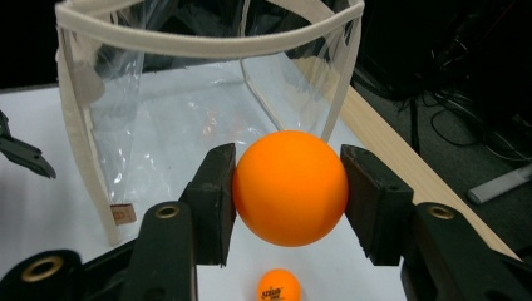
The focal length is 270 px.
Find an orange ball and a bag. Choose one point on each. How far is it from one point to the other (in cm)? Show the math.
Orange ball: pixel (277, 287), depth: about 23.2 cm
Bag: pixel (192, 75), depth: about 44.5 cm
Offset across the image: about 27.2 cm
Depth offset = 44.5 - 23.2 = 21.3 cm
Distance = sqrt(offset across the image^2 + depth offset^2) = sqrt(27.2^2 + 21.3^2) = 34.5 cm
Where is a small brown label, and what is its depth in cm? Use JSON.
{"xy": [122, 210], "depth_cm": 24.2}
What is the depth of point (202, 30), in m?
0.397
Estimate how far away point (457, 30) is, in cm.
143.7
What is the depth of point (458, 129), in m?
1.480
